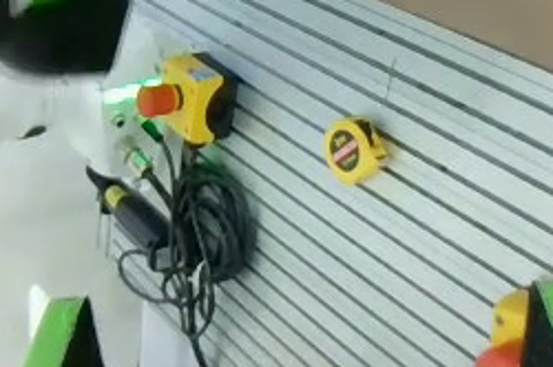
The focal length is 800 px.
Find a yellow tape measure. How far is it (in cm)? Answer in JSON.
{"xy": [355, 151], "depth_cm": 73.7}
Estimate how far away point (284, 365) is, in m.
0.897
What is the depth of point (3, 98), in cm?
85.7
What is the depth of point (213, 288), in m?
0.951
